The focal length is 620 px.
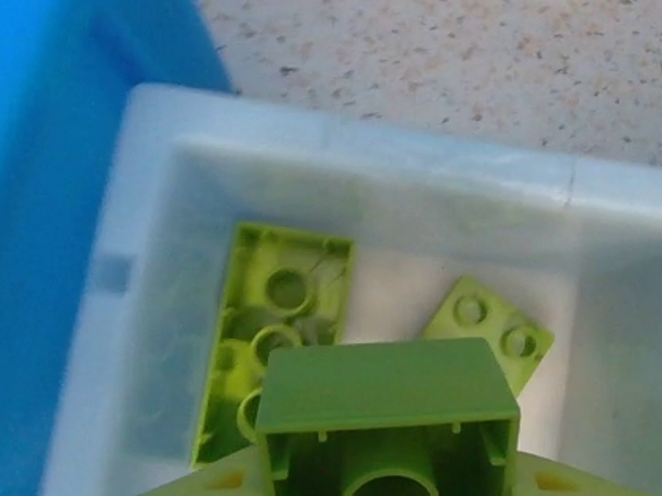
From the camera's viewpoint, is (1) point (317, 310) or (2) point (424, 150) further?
(1) point (317, 310)

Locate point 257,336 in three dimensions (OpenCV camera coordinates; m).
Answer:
(-0.018, 0.022, 0.158)

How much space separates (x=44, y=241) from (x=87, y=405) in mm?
30

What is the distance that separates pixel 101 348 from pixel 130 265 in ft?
0.049

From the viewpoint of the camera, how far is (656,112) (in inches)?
7.40

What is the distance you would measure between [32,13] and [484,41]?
0.148m

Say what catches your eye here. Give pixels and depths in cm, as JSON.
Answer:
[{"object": "white container", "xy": [634, 210], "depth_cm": 11.0}, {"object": "lime green lego", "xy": [391, 479], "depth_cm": 8.2}]

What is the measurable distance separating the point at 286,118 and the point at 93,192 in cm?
3.5

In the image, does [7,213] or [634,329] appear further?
[634,329]

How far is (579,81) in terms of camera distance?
0.191 m

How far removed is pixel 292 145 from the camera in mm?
112

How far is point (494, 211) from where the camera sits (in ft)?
0.408

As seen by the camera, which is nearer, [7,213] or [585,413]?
[7,213]

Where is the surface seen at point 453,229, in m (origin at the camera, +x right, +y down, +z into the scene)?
(0.029, -0.005, 0.146)

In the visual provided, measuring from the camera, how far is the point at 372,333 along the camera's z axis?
18.3cm

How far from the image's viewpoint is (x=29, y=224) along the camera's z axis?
0.090m

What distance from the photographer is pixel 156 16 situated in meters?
0.113

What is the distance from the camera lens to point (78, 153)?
0.099 meters
